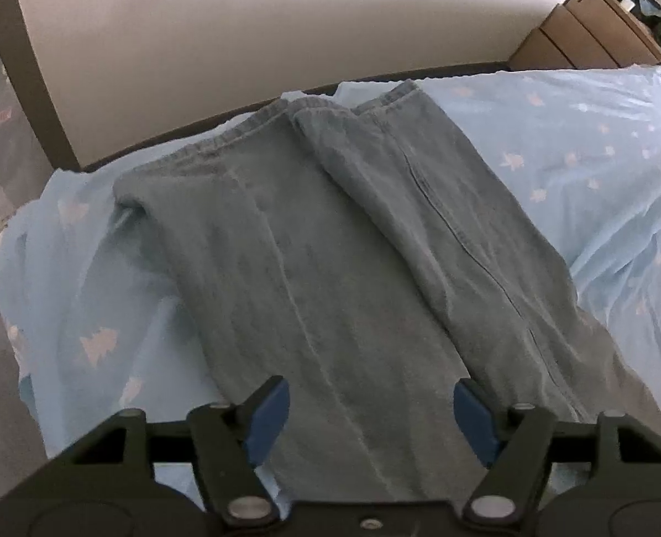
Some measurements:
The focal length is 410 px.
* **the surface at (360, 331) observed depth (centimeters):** 34.6
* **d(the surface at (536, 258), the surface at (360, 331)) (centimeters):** 23.1
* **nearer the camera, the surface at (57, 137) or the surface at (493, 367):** surface at (493, 367)
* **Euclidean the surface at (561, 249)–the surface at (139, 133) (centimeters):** 92.6
